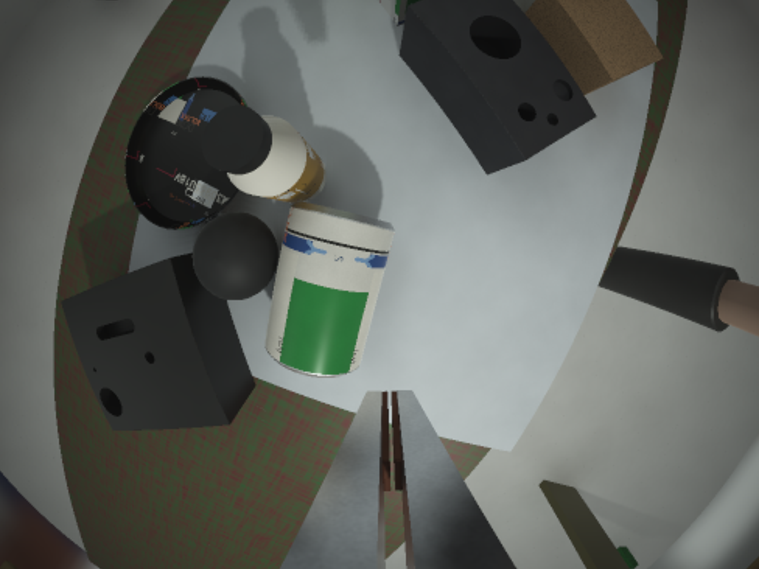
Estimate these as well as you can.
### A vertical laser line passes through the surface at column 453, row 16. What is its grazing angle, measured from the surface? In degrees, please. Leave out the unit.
90

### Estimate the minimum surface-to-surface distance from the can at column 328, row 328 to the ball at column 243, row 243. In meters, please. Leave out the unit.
0.004

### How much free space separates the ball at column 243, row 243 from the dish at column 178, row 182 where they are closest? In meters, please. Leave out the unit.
0.009

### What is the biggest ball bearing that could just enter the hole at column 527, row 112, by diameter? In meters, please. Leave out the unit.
0.013

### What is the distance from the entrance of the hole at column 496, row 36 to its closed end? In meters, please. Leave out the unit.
0.036

